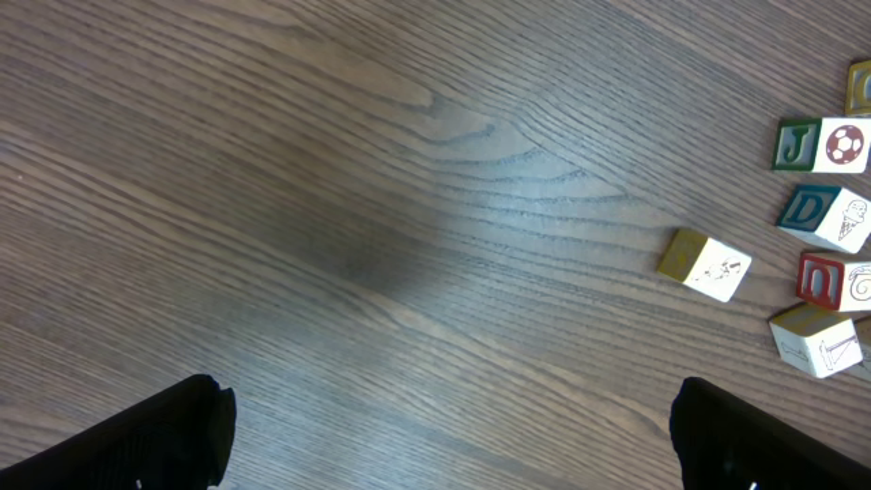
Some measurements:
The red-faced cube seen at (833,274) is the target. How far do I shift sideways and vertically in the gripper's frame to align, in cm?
Right: 24.0 cm and down: 5.9 cm

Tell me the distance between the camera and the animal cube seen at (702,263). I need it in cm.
25.0 cm

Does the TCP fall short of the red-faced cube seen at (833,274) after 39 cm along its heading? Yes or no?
No

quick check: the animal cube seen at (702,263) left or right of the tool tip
Right

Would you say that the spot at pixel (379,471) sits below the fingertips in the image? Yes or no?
Yes

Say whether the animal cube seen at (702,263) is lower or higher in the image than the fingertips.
Higher

